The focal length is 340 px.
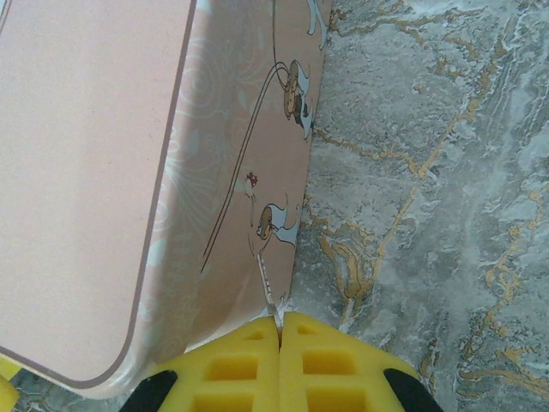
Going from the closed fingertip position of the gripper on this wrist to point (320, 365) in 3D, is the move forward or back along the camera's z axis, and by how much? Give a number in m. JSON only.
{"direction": "back", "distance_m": 0.021}

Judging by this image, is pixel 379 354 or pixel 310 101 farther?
pixel 310 101

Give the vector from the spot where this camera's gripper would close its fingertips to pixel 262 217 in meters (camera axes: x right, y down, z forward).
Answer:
(-0.006, -0.032, 0.017)

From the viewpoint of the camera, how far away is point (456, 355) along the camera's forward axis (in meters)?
0.115

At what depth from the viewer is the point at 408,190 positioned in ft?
0.421

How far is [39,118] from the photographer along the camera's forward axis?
0.093m

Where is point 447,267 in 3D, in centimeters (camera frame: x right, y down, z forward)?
(6.2, 2.2, 12.0)

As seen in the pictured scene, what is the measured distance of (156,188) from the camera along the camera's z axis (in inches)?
2.81

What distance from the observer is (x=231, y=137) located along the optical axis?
3.43 inches

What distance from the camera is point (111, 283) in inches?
2.84

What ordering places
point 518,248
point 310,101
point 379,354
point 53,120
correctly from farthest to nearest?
point 310,101 → point 518,248 → point 53,120 → point 379,354

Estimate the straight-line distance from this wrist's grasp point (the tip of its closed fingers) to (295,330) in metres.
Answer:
0.013

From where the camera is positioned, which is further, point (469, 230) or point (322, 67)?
point (322, 67)

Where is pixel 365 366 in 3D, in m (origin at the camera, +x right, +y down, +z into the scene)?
(0.017, 0.031, 0.065)

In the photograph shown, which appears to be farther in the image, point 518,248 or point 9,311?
point 518,248

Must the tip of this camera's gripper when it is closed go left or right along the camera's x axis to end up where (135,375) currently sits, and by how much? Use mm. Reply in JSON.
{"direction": "left", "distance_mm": 29}

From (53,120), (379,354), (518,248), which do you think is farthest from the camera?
(518,248)

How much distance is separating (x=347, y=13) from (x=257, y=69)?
0.080 meters

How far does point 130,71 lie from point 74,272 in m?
0.049

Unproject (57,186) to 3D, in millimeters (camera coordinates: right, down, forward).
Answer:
(-56, -5, 85)

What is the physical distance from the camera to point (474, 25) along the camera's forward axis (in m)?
0.127

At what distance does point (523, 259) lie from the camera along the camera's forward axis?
11.2cm

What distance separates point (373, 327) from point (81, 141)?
0.377ft

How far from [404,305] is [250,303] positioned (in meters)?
0.059

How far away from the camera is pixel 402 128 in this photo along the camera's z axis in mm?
132

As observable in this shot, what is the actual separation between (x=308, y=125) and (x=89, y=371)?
110mm
